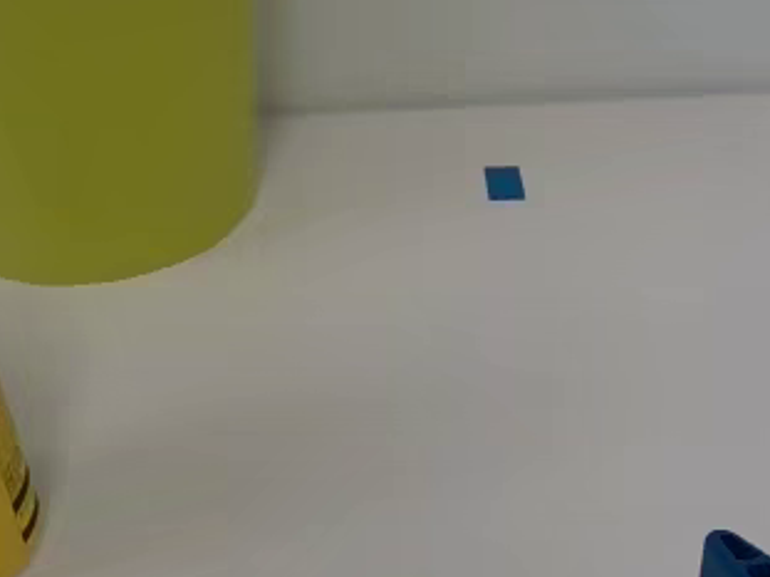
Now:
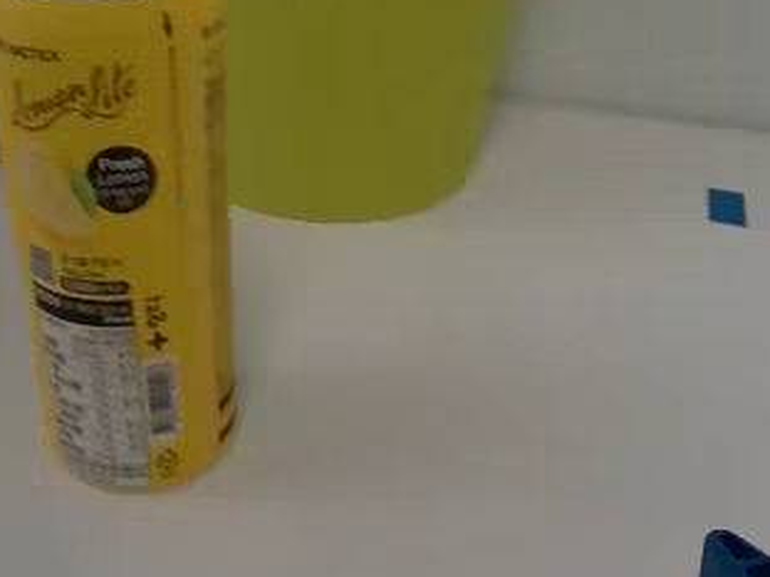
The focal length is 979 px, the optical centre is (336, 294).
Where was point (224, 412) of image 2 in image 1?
[21, 511]
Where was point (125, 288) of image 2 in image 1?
out of view
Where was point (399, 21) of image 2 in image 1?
[137, 67]
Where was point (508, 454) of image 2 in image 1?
[324, 482]
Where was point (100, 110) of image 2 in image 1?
out of view
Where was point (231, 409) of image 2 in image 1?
[30, 506]
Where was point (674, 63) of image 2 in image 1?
[431, 51]
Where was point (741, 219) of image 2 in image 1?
[520, 191]
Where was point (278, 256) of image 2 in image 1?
[67, 326]
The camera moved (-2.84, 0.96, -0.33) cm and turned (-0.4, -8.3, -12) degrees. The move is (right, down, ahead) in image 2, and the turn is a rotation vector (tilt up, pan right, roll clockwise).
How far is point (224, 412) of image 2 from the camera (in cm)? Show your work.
Match in image 1: (21, 511)
Lens distortion: small
Corrected for the turn = (21, 511) rotated by (0.4, 8.3, 12) degrees = (135, 443)
Parallax in x = 135 − 224 = -89 px
Pixels from centre = 135 − 336 = -201 px
Depth = (focal length × move right − pixels from centre × move ahead) / parallax = (979 × (-2.84) − (-201) × (-0.33)) / (-89) = (-2780.36 − 66.33) / (-89) = -2846.69 / (-89) = 32.0 cm
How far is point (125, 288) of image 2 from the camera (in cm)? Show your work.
Match in image 1: out of view, so can't triangulate
Estimated depth ≈ 26.7 cm
